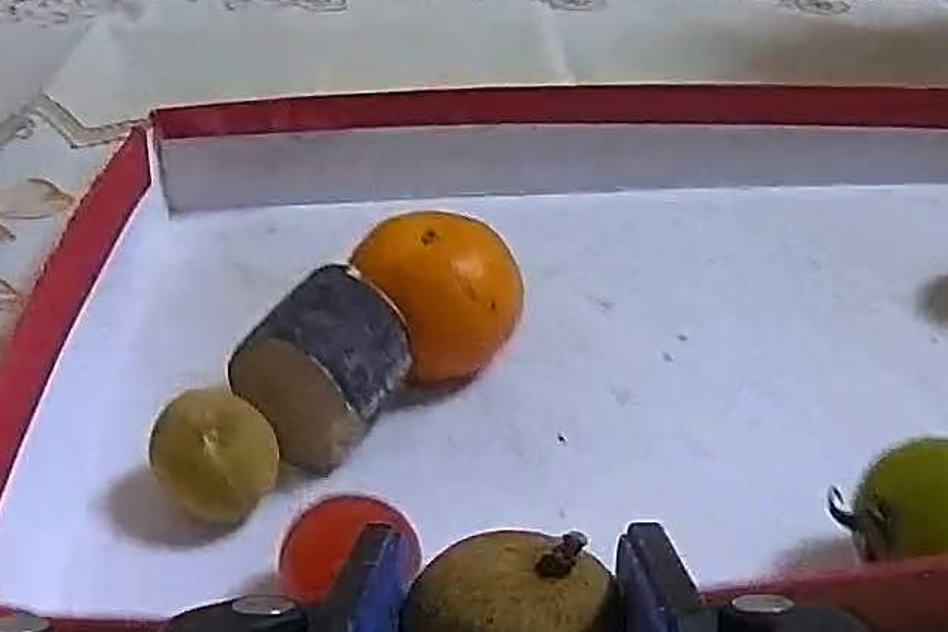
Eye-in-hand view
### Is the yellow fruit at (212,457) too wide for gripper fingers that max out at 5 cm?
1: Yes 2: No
2

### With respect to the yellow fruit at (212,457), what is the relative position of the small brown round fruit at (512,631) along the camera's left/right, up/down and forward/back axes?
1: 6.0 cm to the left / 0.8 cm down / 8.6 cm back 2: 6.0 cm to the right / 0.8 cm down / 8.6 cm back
2

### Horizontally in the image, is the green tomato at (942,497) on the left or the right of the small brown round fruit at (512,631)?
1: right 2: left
1

